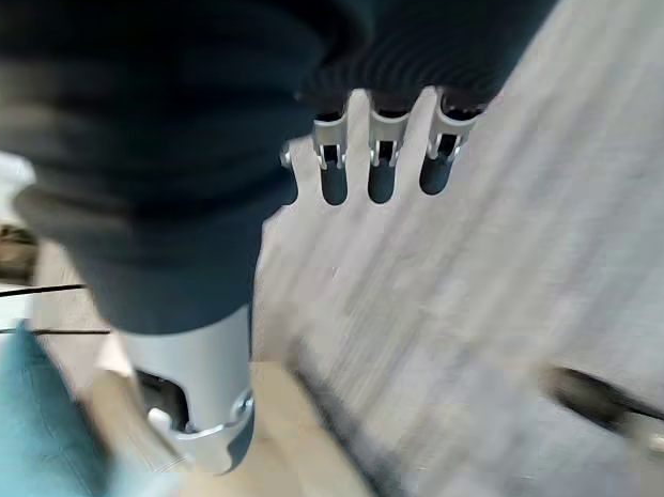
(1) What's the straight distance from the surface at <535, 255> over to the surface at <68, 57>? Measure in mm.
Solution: 652 millimetres
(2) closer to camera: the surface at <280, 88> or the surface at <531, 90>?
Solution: The surface at <280, 88>
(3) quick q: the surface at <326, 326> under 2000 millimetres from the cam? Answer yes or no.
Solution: Yes
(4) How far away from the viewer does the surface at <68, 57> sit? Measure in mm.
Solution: 41 millimetres
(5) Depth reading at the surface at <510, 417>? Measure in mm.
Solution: 566 millimetres
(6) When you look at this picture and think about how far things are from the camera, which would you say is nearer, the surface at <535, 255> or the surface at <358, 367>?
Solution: The surface at <535, 255>
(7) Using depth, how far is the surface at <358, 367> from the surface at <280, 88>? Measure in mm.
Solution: 829 millimetres
